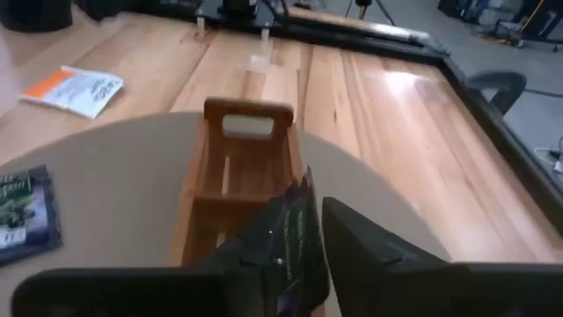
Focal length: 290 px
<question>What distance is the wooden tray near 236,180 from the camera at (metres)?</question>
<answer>0.237 meters</answer>
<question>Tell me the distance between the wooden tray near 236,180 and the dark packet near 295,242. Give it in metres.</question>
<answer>0.147 meters</answer>
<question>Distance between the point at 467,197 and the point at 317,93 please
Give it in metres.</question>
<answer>0.206 meters</answer>
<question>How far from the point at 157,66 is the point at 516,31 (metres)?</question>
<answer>4.663 meters</answer>
